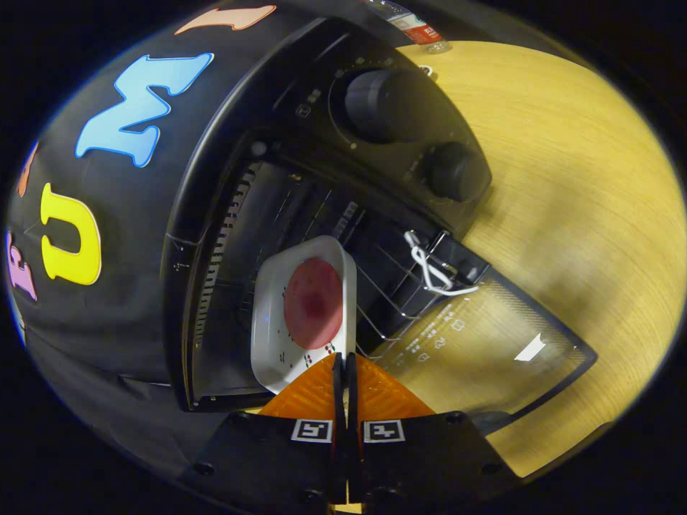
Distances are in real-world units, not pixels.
how far point x=394, y=99 from point x=280, y=136 Approximately 4.8 centimetres
Estimate depth: point x=423, y=200. Approximately 11.9 centimetres
quick q: point x=381, y=162 under 4 centimetres from the cam? Yes or no? No
Estimate how far from the lens point x=383, y=106 is. Approximately 6.8 centimetres
Tell me how far into the scene point x=363, y=120 sits, measured from the camera. Approximately 7.4 centimetres
